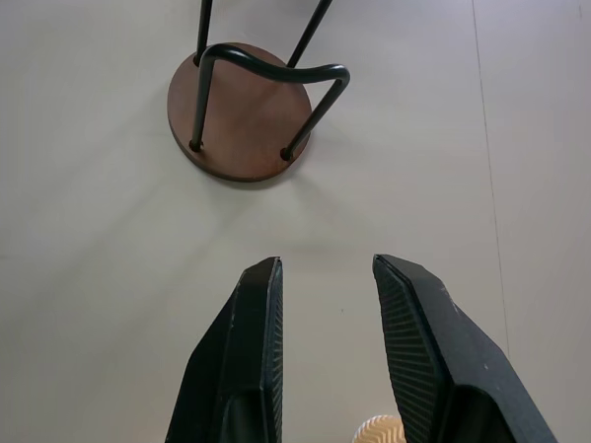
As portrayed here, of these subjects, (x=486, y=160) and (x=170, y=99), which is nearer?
(x=170, y=99)

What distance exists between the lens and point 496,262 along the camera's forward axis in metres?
0.351

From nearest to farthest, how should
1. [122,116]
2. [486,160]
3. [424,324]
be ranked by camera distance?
[424,324], [122,116], [486,160]

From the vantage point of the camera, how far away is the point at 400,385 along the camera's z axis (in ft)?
0.259

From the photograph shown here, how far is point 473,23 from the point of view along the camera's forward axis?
393mm

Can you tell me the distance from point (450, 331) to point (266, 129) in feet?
0.797

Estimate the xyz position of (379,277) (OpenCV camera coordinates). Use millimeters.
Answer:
(21, 14, 97)

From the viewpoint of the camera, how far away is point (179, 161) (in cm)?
27.4

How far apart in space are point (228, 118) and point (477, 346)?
0.250 m

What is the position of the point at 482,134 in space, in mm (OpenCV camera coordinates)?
(177, -82, 369)

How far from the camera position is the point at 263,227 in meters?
0.283

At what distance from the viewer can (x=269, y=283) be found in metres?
0.080

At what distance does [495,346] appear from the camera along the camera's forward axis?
65 millimetres

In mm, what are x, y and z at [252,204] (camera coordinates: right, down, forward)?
(-32, -12, 284)

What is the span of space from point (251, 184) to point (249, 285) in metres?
0.214

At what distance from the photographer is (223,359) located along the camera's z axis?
64 millimetres

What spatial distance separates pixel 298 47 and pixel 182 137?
106mm

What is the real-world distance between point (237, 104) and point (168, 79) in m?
0.053

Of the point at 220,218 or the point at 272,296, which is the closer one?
the point at 272,296

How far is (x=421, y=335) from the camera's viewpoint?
2.63 inches

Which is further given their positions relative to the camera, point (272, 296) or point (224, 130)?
point (224, 130)

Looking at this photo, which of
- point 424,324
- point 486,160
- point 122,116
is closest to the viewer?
point 424,324

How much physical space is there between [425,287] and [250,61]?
124 millimetres
